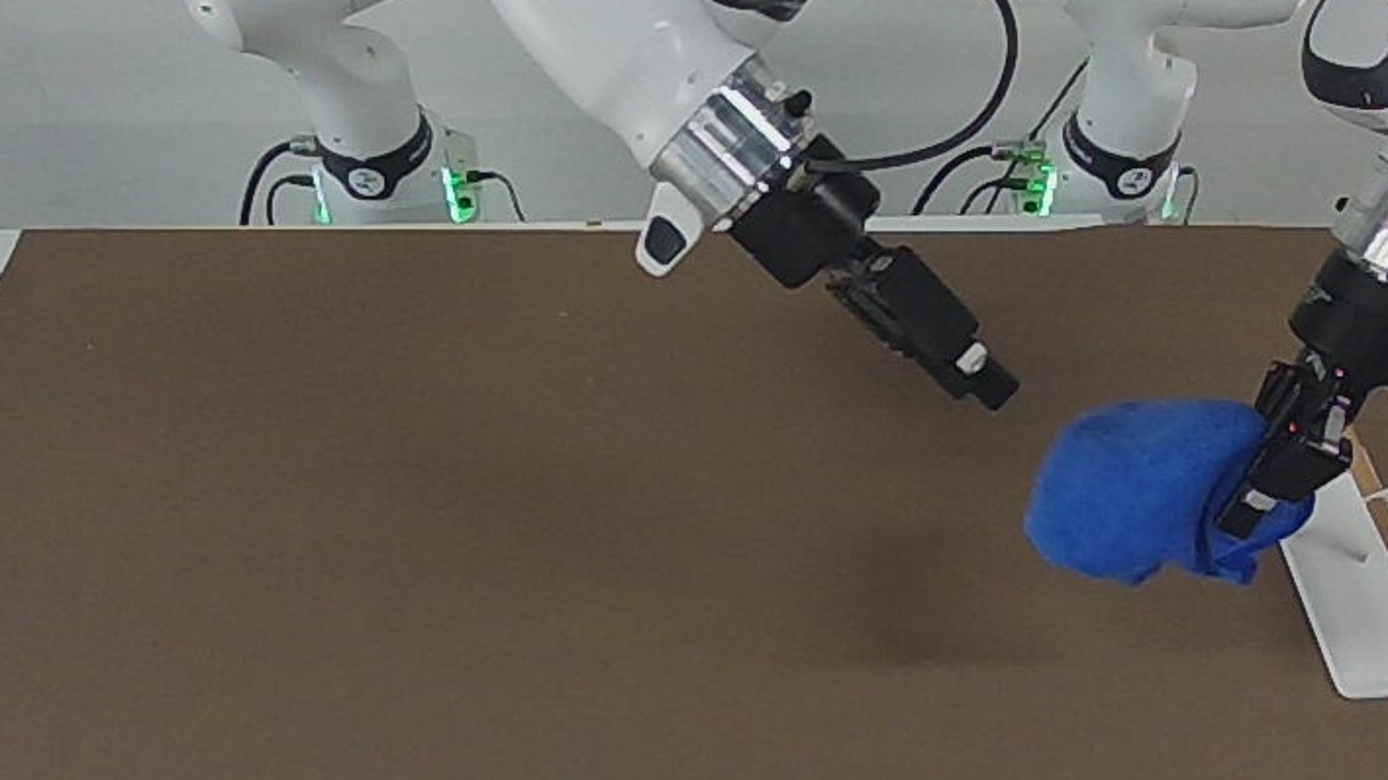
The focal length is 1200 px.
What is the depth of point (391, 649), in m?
0.961
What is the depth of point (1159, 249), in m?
1.229
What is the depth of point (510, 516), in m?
1.038
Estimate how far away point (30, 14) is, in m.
1.692
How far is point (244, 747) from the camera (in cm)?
90.7
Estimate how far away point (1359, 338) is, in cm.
63.8
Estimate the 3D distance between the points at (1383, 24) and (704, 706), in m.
0.638
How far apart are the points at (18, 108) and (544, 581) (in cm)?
140.9
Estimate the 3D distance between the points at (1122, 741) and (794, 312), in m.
0.504
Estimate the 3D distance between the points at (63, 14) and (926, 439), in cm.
142.1
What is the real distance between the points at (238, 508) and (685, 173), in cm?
60.6
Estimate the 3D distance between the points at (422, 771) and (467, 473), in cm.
27.4
